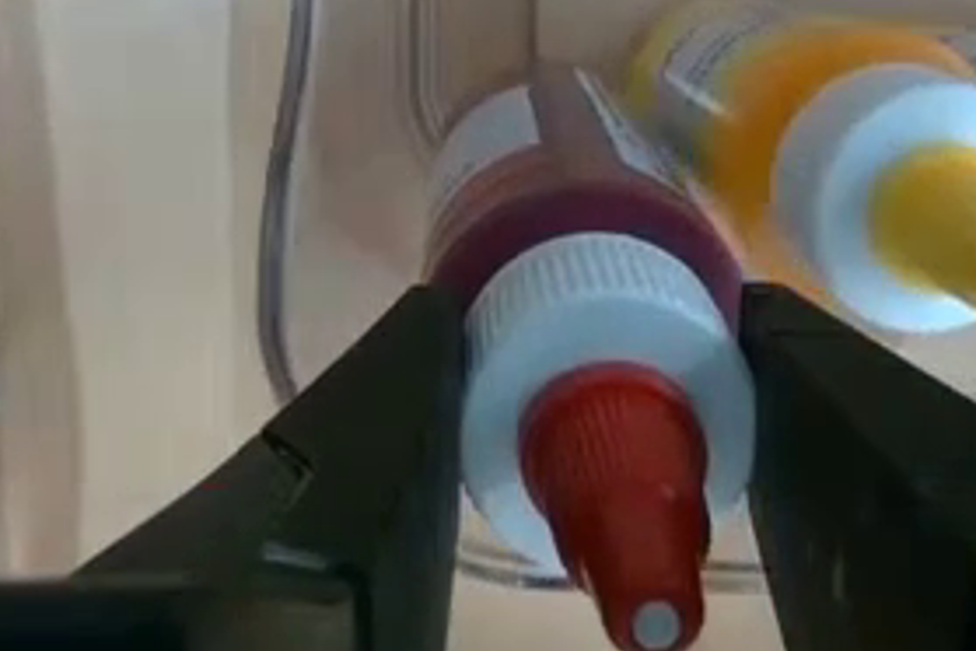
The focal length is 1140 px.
Q: Sliding the yellow-capped bottle located at <872, 162> away from the red cap located at <606, 439>? Push it right or left, as the camera sees it?
A: right
Q: If the red cap located at <606, 439> is struck on the side facing away from the yellow-capped bottle located at <872, 162>, which way does it get knocked from the camera's view, left or right?
A: right
